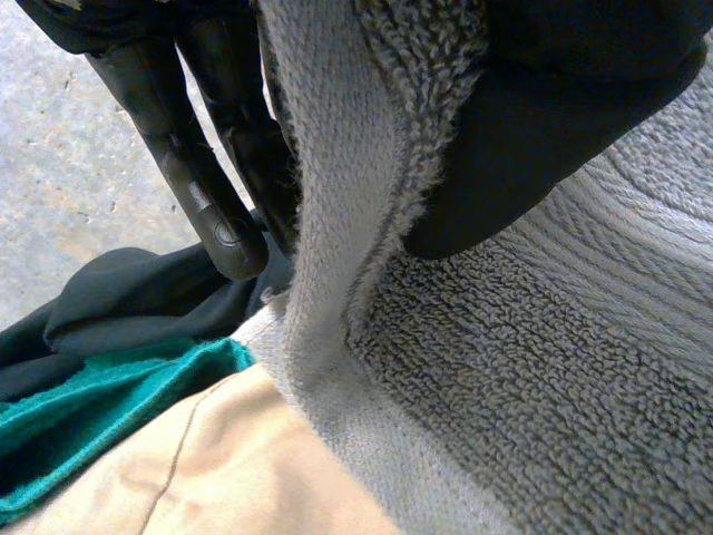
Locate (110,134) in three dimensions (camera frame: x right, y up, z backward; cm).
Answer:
(-27.6, 15.4, -48.6)

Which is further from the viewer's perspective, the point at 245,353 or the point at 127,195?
the point at 127,195

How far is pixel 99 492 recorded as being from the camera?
0.450 feet

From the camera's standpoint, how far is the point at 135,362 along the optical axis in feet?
0.770

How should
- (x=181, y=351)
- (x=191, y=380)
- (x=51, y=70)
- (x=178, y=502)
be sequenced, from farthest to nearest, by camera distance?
1. (x=51, y=70)
2. (x=181, y=351)
3. (x=191, y=380)
4. (x=178, y=502)

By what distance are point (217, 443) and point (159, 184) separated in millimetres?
454

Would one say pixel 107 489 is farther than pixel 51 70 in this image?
No

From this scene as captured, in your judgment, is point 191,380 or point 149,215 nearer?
point 191,380

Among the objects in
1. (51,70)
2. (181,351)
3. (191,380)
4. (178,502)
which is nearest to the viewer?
(178,502)

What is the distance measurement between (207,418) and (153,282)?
0.129 metres

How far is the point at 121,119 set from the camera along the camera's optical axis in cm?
48.7

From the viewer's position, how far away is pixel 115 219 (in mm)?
507

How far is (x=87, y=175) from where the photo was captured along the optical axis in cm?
48.6

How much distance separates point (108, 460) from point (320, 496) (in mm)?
76

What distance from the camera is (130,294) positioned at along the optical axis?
0.794 ft

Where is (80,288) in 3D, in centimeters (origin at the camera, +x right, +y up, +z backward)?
(-15.4, -0.9, -24.2)

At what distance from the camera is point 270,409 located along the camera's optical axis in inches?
5.41

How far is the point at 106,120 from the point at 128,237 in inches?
5.21

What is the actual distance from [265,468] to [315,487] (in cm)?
1.7

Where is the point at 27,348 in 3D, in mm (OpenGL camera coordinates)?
(-200, -47, -263)

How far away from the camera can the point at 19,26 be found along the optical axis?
1.428 ft

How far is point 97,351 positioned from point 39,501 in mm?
108

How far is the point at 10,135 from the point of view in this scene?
1.482 ft
